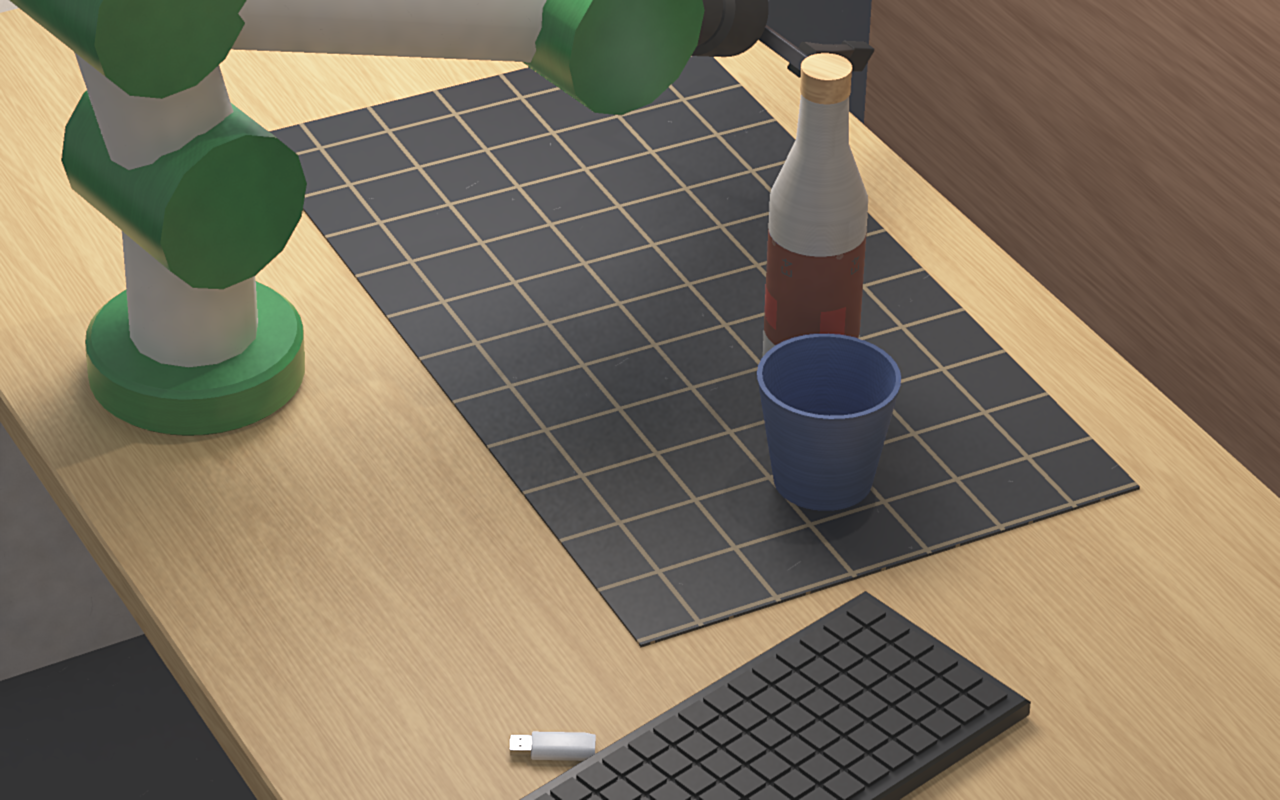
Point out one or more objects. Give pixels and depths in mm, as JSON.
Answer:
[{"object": "cup", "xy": [826, 417], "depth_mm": 2123}]

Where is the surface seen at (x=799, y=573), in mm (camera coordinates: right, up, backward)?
(94, -102, -2131)

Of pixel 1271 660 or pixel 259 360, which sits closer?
pixel 1271 660

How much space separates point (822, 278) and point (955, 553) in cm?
18.9

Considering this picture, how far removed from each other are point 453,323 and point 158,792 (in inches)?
27.91

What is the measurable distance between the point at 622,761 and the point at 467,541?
0.757 feet

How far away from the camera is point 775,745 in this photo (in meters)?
1.99

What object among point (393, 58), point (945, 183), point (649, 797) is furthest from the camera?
point (945, 183)

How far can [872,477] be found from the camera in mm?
2184

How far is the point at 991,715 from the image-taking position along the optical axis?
2015mm

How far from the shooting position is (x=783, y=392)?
7.197 ft

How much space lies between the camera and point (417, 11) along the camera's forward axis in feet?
6.98

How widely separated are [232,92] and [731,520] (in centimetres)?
59.0

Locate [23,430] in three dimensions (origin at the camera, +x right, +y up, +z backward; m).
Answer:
(-0.381, -0.019, -2.237)

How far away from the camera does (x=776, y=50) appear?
2.37m

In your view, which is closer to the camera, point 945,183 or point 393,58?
point 393,58

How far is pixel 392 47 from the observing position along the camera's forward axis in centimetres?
214.2

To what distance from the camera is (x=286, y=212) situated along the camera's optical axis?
218.5 cm
